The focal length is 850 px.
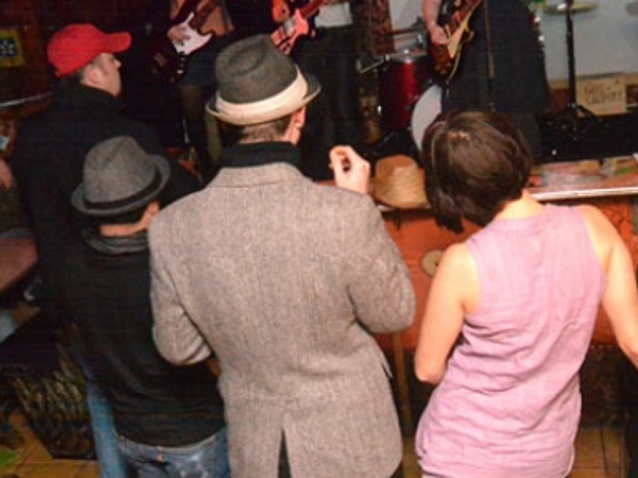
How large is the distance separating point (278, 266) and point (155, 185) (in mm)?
587

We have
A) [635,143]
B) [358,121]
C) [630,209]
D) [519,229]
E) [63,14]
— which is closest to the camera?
[519,229]

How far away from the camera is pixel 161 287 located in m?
1.97

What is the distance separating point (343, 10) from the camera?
5633mm

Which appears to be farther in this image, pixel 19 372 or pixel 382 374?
pixel 19 372

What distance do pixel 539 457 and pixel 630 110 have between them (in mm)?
5092

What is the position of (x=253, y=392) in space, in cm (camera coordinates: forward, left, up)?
(201, 15, -36)

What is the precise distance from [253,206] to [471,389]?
0.69 metres

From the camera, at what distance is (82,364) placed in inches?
127

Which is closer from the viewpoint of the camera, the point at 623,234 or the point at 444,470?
the point at 444,470

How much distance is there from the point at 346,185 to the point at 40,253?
4.67 ft

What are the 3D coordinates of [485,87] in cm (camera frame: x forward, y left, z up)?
(472, -94, 85)

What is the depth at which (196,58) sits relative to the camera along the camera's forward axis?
586cm

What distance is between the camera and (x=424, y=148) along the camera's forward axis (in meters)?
1.99

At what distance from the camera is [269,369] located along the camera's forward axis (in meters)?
1.96

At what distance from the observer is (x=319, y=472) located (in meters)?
2.01

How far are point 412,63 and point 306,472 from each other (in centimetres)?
407

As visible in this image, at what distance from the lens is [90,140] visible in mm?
2879

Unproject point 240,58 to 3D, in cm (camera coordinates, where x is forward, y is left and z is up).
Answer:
(198, 18, 42)

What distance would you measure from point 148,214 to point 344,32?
3.72m

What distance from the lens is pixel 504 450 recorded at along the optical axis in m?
2.01

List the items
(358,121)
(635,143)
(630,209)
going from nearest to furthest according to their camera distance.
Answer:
(630,209), (635,143), (358,121)

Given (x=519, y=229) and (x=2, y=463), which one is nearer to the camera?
(x=519, y=229)
